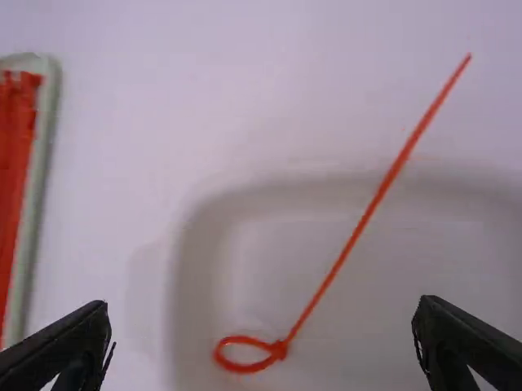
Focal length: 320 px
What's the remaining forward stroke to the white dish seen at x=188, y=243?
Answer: 0.082 metres along the approach axis.
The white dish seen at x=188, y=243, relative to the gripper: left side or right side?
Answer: Looks like left.
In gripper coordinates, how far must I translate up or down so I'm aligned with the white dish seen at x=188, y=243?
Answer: The gripper should go 0.030 metres down.
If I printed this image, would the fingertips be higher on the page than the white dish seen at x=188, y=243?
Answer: No.
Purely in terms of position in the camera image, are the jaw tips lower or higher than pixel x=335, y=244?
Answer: In the camera image, the jaw tips appear lower than pixel x=335, y=244.
